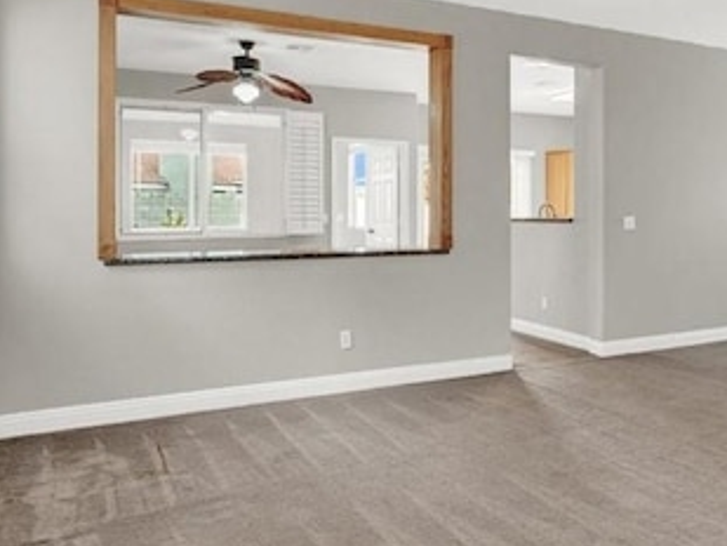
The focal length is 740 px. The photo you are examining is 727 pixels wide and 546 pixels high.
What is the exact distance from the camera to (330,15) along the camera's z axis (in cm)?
489

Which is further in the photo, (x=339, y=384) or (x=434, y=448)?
(x=339, y=384)

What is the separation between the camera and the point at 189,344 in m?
4.75

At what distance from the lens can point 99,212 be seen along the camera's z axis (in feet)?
14.8

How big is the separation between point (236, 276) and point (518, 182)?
7139 millimetres

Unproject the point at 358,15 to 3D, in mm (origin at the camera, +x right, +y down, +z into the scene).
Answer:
(-20, -1742, 4953)

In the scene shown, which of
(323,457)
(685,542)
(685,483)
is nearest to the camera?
(685,542)

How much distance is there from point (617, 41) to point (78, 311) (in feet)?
14.5

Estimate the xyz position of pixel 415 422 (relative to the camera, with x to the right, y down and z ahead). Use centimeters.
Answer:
(32, 85, 434)

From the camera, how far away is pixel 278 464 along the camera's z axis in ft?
12.3

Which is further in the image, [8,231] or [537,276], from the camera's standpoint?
[537,276]

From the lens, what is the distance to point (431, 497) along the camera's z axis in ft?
10.6

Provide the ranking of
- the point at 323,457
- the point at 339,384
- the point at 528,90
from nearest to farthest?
the point at 323,457 → the point at 339,384 → the point at 528,90

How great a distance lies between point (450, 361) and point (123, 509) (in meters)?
2.63

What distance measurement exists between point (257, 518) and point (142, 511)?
494mm

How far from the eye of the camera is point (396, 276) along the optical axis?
17.0 ft

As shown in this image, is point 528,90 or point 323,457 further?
point 528,90

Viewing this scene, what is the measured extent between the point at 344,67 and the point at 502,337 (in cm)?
353

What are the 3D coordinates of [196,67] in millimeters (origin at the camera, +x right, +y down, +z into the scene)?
(-1693, -2161, 7965)

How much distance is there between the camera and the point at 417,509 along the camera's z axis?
312cm

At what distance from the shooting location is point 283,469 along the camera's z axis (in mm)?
3690

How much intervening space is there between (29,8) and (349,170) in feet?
16.6

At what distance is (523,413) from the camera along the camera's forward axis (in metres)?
4.44
